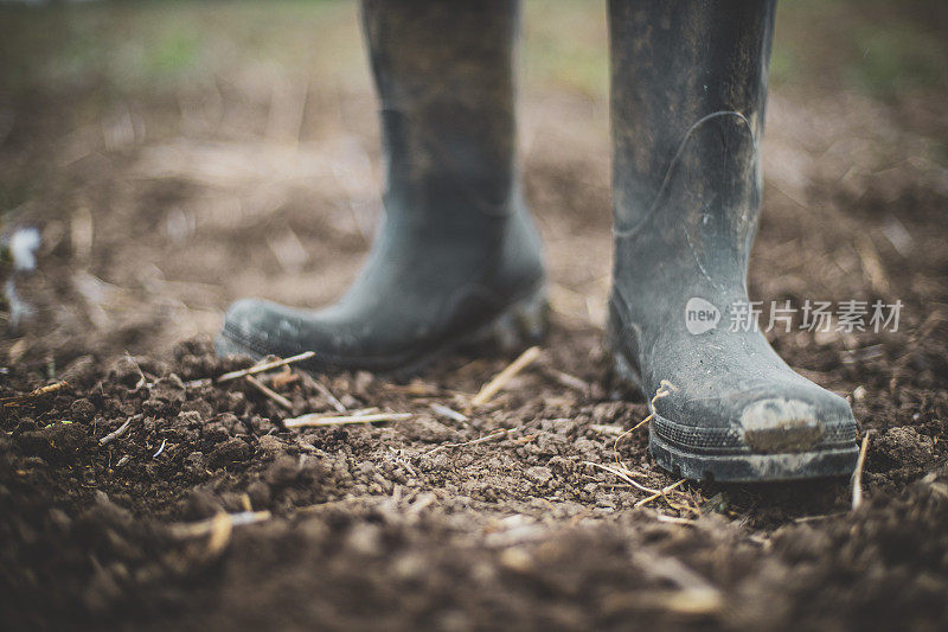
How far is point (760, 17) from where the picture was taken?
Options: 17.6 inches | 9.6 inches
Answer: 17.6 inches
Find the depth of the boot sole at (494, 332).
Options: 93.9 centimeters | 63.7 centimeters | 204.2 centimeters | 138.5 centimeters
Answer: 63.7 centimeters
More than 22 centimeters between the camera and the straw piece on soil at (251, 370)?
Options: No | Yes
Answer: Yes
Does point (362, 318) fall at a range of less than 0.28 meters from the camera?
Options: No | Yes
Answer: No
